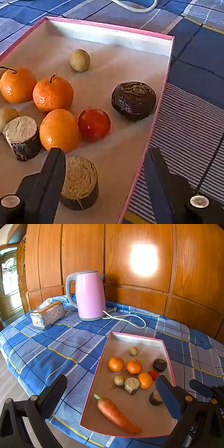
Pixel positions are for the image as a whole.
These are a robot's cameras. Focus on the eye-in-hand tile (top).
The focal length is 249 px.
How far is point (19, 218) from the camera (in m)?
0.071
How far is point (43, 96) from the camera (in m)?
0.228
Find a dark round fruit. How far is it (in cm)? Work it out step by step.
Position in the image: (134, 100)
Endpoints: (121, 115), (146, 84)
Apparent size = √((146 - 121)² + (115 - 84)²) = 40 px
Physical size ≈ 4.0 cm
Depth = focal length · physical size / apparent size = 249 · 4.0 / 40 = 24.9 cm
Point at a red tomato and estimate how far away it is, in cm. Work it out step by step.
Position in the image: (94, 124)
Endpoints: (90, 107), (98, 140)
Apparent size = √((98 - 90)² + (140 - 107)²) = 34 px
Physical size ≈ 3.0 cm
Depth = focal length · physical size / apparent size = 249 · 3.0 / 34 = 22.0 cm
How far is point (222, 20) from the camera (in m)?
0.374
